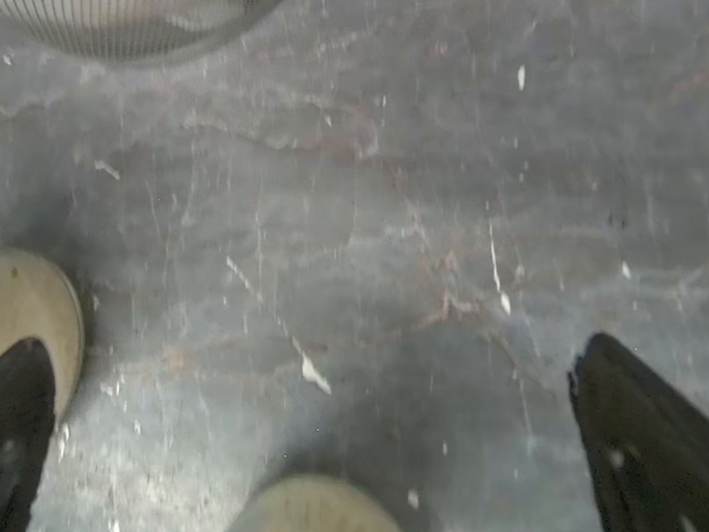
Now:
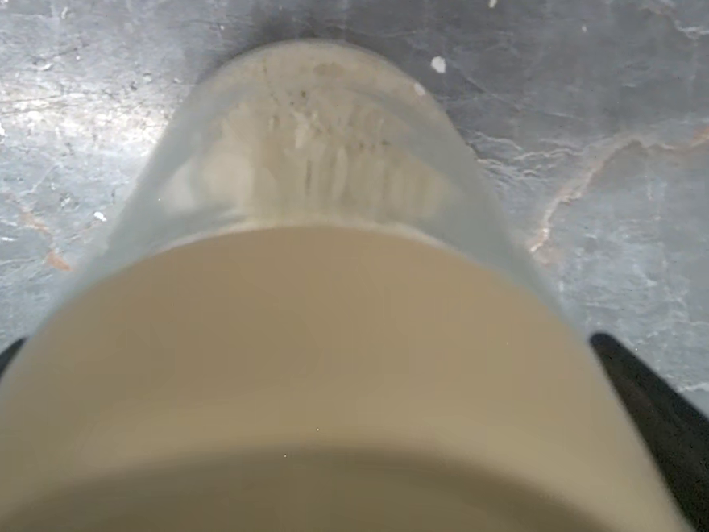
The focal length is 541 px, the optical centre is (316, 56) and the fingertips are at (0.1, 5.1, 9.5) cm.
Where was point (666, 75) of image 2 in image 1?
[589, 519]
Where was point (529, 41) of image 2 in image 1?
[476, 483]
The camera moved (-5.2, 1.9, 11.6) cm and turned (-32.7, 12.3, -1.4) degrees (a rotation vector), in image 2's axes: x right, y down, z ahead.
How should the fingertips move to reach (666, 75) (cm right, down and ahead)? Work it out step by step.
In image 1: (589, 519)
Lens distortion: small
With the camera's turn undone = (589, 519) rotated by (32.7, -12.3, 1.4) degrees = (405, 120)
Shift in x = 405 - 666 = -261 px
Pixels from centre = 405 - 316 = 89 px
Depth = (focal length * move right - pixels from centre * move ahead) / shift = (541 * (-5.2) - 89 * 11.6) / (-261) = (-2813.2 - 1032.4) / (-261) = -3845.6 / (-261) = 14.7 cm
Right of the camera = (x - centre x) * depth / focal length = (666 - 316) * 14.7 / 541 = 9.5 cm
Down from the camera = (y - centre y) * depth / focal length = (75 - 56) * 14.7 / 541 = 0.5 cm
Offset = (right, down, depth) - fingertips = (9.5, 0.5, 14.7) - (0.1, 5.1, 9.5) = (9.4, -4.6, 5.2) cm
Is that point where the fingertips would close? no
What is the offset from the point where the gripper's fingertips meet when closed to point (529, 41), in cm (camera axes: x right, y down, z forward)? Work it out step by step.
In image 1: (476, 483)
Lens distortion: small
With the camera's turn undone = (476, 483) rotated by (32.7, -12.3, 1.4) degrees = (328, 104)
Shift in x = 328 - 529 = -201 px
Pixels from centre = 328 - 316 = 12 px
Depth = (focal length * move right - pixels from centre * move ahead) / shift = (541 * (-5.2) - 12 * 11.6) / (-201) = (-2813.2 - 139.2) / (-201) = -2952.4 / (-201) = 14.7 cm
Right of the camera = (x - centre x) * depth / focal length = (529 - 316) * 14.7 / 541 = 5.8 cm
Down from the camera = (y - centre y) * depth / focal length = (41 - 56) * 14.7 / 541 = -0.4 cm
Offset = (right, down, depth) - fingertips = (5.8, -0.4, 14.7) - (0.1, 5.1, 9.5) = (5.7, -5.5, 5.2) cm
Is that point where the fingertips would close? no
